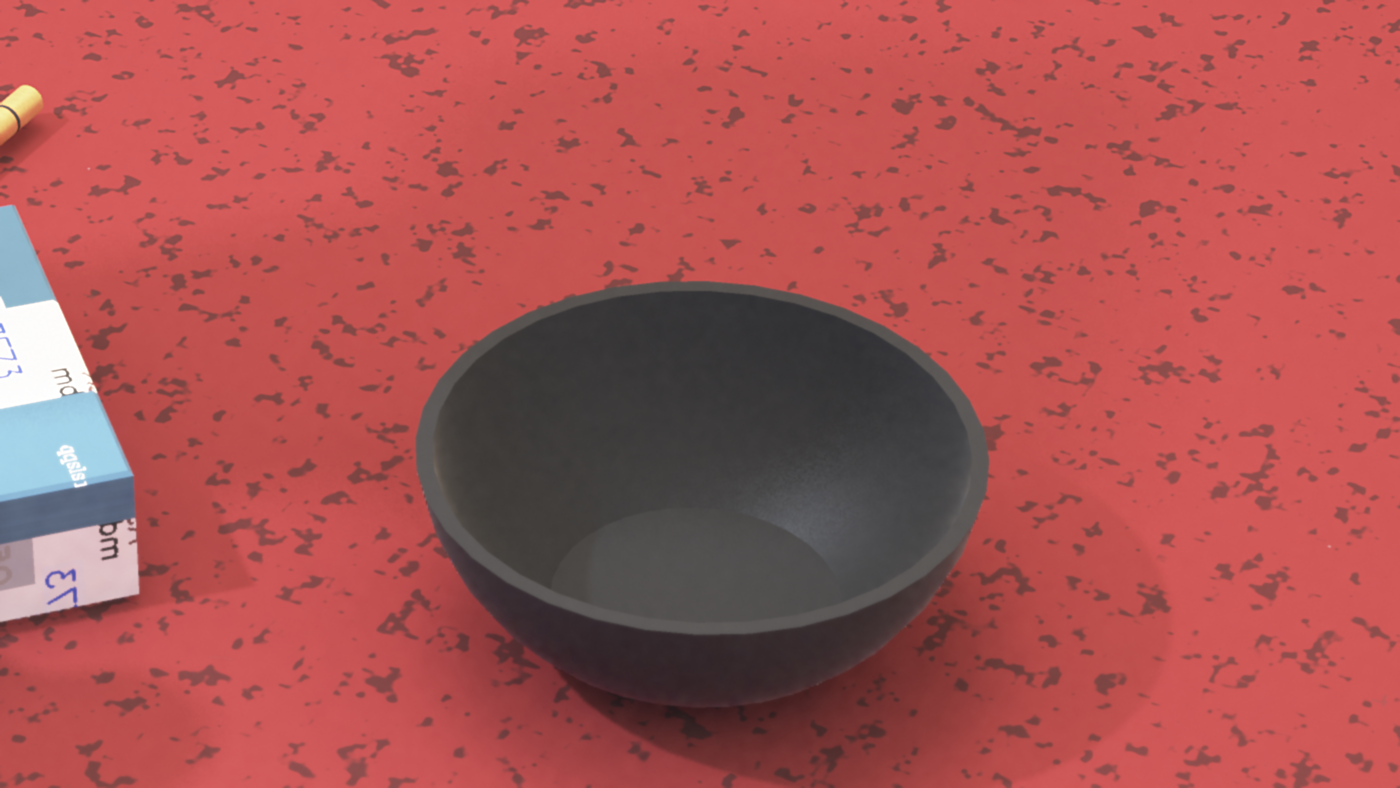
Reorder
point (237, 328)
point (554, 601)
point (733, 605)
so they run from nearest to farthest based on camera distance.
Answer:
point (554, 601) < point (733, 605) < point (237, 328)

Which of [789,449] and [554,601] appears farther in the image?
[789,449]

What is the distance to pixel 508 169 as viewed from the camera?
3.142 ft

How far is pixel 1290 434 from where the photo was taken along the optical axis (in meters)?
0.897

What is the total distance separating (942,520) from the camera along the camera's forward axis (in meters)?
0.835

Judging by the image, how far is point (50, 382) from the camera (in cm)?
85.1

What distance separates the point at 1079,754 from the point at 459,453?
0.393 ft

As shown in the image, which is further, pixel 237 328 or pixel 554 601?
pixel 237 328

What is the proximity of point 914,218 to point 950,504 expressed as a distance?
127 millimetres

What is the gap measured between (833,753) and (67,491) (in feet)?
0.457

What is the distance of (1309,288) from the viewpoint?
3.066 feet

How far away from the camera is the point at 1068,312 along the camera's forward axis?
3.037ft

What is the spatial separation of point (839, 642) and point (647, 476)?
8.1cm

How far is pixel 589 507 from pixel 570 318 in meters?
0.034

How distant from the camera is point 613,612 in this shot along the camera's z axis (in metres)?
0.791

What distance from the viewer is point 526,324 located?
85.3cm

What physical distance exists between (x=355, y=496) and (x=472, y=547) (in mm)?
74

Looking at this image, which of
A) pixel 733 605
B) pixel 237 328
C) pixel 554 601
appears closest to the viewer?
pixel 554 601

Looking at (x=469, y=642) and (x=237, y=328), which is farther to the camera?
(x=237, y=328)

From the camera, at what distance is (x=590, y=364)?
2.833ft

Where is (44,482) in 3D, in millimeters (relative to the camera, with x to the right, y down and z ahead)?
(-113, 15, 828)

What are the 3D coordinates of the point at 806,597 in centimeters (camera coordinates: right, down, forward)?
(1.9, 3.6, 84.8)

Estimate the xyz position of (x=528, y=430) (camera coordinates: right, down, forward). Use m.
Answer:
(-0.031, 0.007, 0.857)
